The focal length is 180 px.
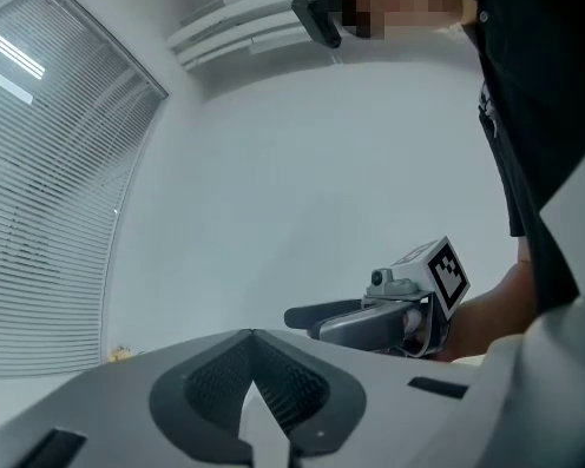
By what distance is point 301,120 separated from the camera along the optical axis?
95.7 centimetres

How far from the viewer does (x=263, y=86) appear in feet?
3.774

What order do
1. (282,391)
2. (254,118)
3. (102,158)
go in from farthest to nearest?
(254,118), (102,158), (282,391)

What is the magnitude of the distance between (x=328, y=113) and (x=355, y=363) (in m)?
1.166

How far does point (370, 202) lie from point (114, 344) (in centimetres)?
132.7

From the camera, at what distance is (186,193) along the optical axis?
0.943 m

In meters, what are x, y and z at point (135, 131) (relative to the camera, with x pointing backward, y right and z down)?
(-0.665, -0.828, -0.589)

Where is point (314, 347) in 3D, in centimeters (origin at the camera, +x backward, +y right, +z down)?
(-8.2, 1.3, 5.7)

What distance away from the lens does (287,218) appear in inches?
30.95

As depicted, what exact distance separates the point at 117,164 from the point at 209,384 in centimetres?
105.0

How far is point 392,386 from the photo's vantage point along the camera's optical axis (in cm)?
5.1

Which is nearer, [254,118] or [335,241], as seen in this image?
[335,241]

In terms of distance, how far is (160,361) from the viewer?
51mm

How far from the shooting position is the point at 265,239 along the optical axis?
774 mm

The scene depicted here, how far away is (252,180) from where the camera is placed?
880 millimetres

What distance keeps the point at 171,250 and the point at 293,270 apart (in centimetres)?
68.8

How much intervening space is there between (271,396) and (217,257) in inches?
31.06

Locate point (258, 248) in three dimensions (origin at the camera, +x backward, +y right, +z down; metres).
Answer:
(-0.768, -0.146, 0.062)

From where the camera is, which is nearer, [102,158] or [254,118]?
[102,158]

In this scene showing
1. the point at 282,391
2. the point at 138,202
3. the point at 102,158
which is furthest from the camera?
the point at 138,202

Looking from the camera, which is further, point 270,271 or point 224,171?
point 224,171

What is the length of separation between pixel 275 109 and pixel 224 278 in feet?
3.547

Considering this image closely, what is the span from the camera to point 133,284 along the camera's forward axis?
0.645 m
